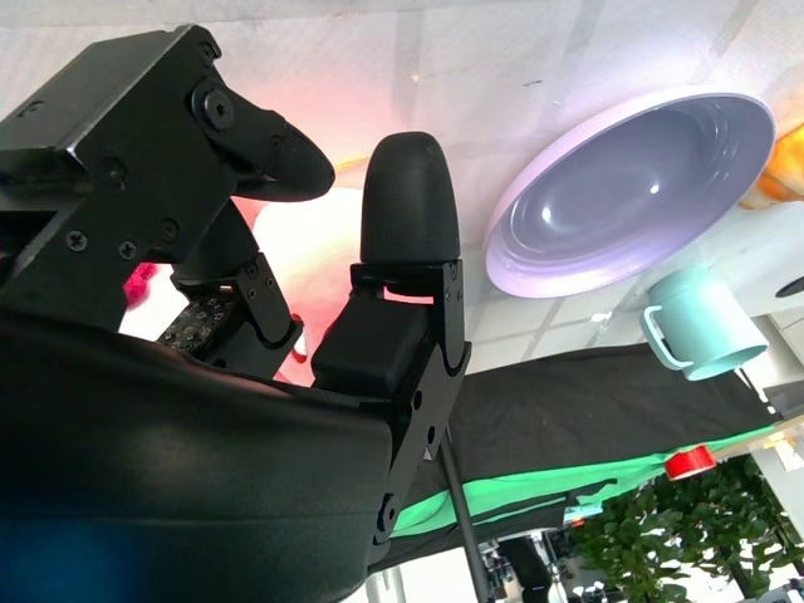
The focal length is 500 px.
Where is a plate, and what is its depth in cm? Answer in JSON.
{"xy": [628, 189], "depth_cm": 34.9}
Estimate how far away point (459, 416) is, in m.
0.908
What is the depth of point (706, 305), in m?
0.460
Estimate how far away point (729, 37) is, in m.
0.262
